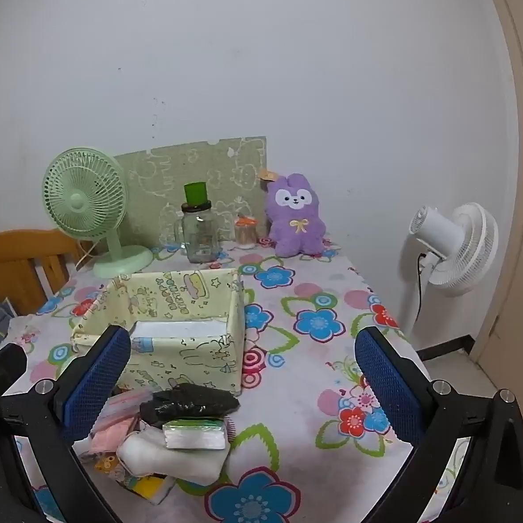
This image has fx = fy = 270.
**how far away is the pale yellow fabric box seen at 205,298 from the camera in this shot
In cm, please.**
40.2 cm or so.

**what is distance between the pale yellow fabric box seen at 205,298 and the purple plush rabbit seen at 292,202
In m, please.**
~0.348 m

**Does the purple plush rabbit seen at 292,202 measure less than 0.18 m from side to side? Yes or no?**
yes

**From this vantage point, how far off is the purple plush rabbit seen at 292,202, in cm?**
Its depth is about 63.9 cm.

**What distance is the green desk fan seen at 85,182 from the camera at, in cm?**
The depth is 48.5 cm.

